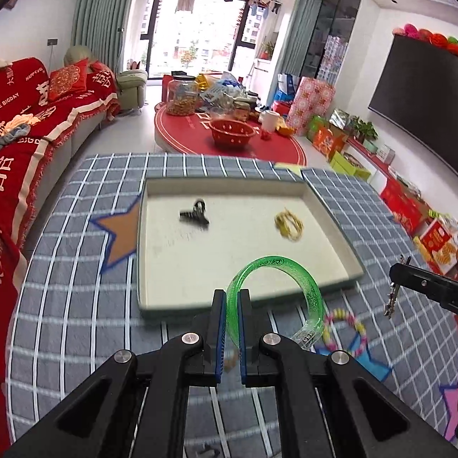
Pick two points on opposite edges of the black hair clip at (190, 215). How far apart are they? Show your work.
Actual size ≈ 3.7 cm
Edges: (179, 218), (204, 213)
Apparent size = √((204 - 179)² + (218 - 213)²) = 25 px
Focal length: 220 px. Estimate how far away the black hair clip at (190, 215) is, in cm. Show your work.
Distance = focal length · actual size / apparent size = 220 · 3.7 / 25 = 32.6 cm
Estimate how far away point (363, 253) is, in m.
0.344
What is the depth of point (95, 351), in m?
0.169
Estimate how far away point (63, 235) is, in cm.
24.7
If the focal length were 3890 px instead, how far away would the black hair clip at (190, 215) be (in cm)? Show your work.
Distance = focal length · actual size / apparent size = 3890 · 3.7 / 25 = 575.7 cm
